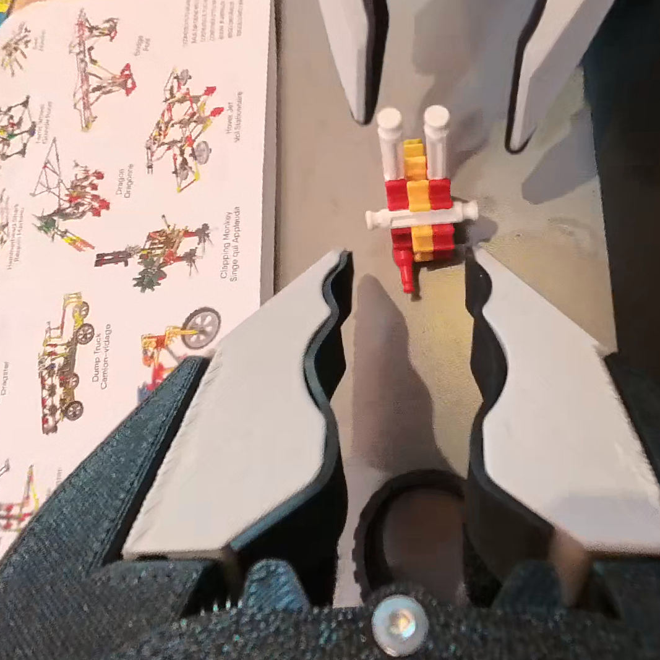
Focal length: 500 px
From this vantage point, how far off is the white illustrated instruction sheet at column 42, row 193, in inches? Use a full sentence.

The camera is separated from the white illustrated instruction sheet at column 42, row 193 by 8.4 in.

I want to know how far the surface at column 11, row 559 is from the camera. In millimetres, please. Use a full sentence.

The distance from the camera to the surface at column 11, row 559 is 70 mm.

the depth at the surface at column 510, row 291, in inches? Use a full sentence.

Along the camera's viewing axis, the surface at column 510, row 291 is 4.2 in out.

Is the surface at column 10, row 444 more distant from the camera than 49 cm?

No.

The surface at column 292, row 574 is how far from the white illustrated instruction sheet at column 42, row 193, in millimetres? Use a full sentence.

The segment joining the white illustrated instruction sheet at column 42, row 193 and the surface at column 292, row 574 has a length of 201 mm.

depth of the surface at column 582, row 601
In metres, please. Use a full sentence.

The distance from the camera to the surface at column 582, row 601 is 0.062 m.

